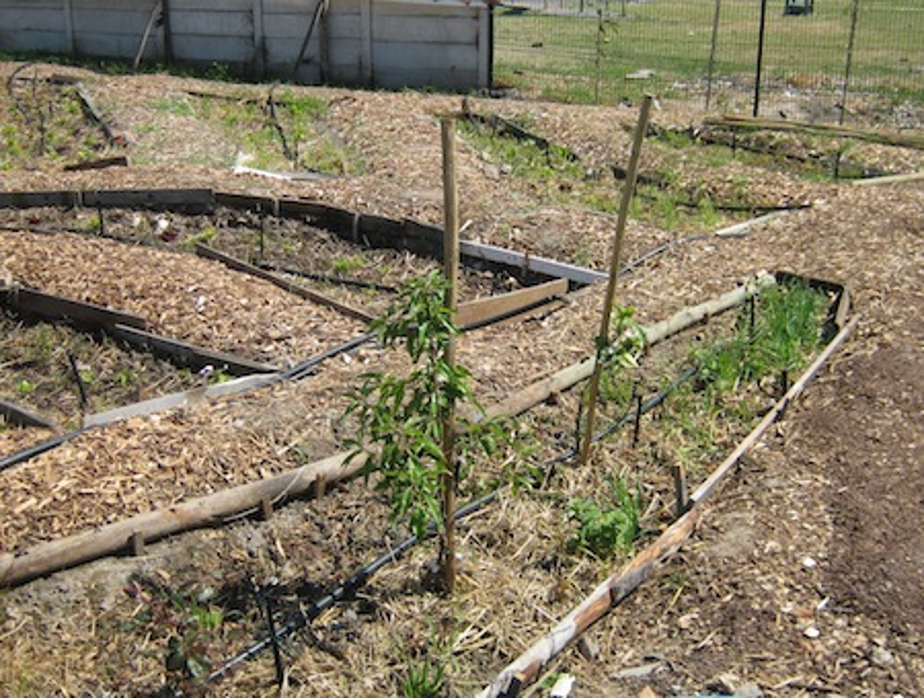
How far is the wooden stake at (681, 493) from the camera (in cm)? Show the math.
Edge pixels: (676, 462), (681, 516)
Real span ~ 26.6 cm
Apparent span = sqrt((681 - 676)**2 + (516 - 462)**2) = 54 px
Focal length ~ 1130 px
Depth = focal length * real span / apparent span = 1130 * 26.6 / 54 = 556.6 cm
